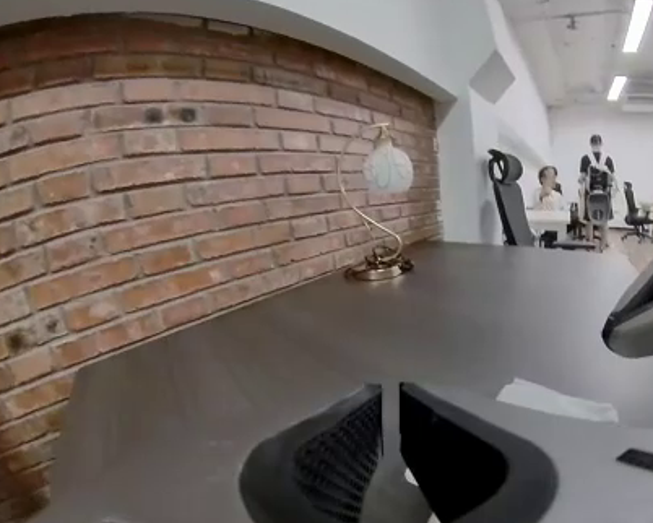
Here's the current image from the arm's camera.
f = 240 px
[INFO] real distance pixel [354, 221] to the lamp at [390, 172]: 0.273m
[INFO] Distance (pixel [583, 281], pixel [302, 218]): 0.744m
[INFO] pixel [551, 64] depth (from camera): 2.011m
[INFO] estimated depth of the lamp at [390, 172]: 0.555m
